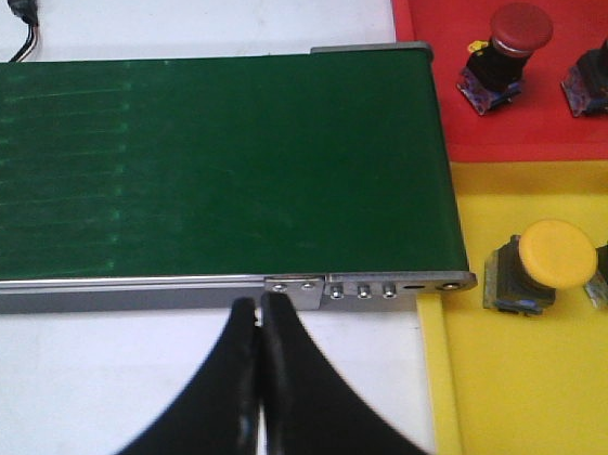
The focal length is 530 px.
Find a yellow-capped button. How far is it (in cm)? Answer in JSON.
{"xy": [558, 256], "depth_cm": 27.7}
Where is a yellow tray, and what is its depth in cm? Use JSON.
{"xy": [519, 382], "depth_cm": 32.2}
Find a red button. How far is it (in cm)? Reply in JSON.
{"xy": [522, 26], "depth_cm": 34.1}
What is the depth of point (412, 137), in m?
0.322
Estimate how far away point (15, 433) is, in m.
0.321
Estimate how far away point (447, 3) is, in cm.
45.3
